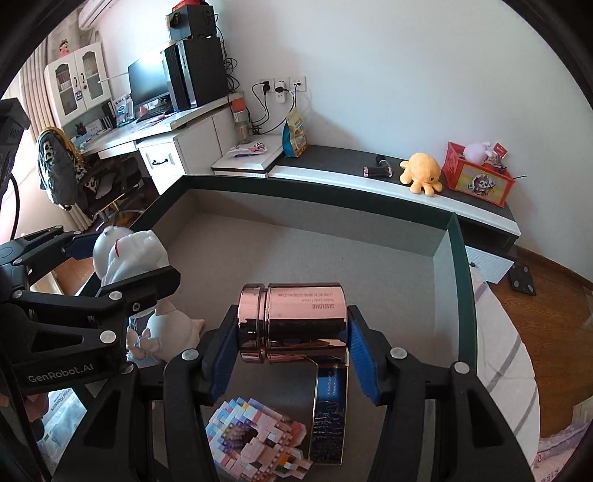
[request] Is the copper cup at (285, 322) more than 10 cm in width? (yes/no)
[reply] No.
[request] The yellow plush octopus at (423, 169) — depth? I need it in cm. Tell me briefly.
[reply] The yellow plush octopus at (423, 169) has a depth from the camera of 74 cm.
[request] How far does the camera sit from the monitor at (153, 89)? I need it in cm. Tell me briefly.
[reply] The distance between the lens and the monitor at (153, 89) is 95 cm.
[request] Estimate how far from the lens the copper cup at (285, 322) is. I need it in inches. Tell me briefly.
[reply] The copper cup at (285, 322) sits 4 in from the camera.
